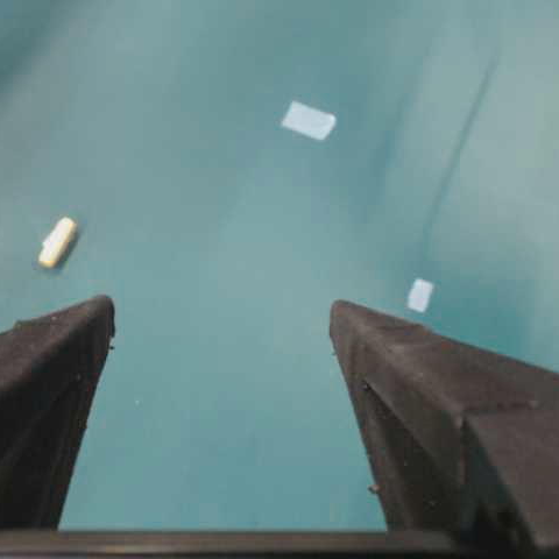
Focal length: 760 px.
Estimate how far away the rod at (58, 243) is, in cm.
38.0
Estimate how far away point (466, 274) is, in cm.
42.1
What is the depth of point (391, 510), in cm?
12.8
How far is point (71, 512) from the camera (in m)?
0.330
